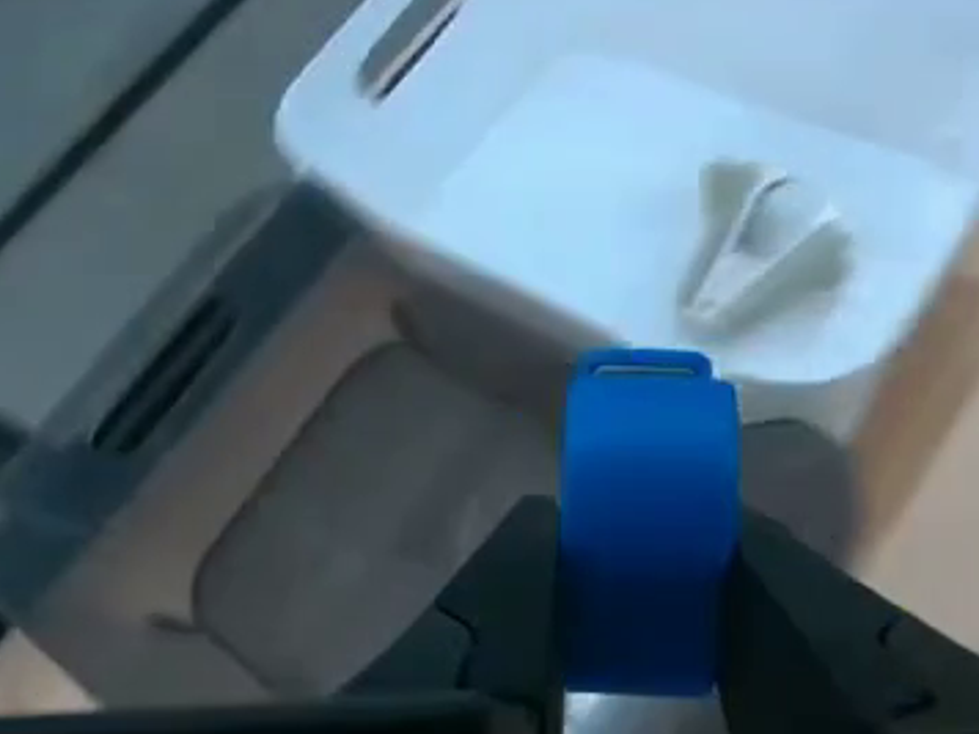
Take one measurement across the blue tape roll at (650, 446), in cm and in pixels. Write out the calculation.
Real size ≈ 1.8 cm
Opposite edges: (563, 520), (739, 524)
Size in pixels = √((739 − 563)² + (524 − 520)²) = 176 px
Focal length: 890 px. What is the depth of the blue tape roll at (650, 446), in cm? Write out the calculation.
Distance = focal length × real size ÷ size in pixels = 890 × 1.8 ÷ 176 = 9.1 cm
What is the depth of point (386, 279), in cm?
30.0
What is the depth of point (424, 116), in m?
0.318
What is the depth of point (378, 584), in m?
0.279
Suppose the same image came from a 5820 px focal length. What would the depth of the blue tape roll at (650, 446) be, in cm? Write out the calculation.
Distance = focal length × real size ÷ size in pixels = 5820 × 1.8 ÷ 176 = 59.5 cm
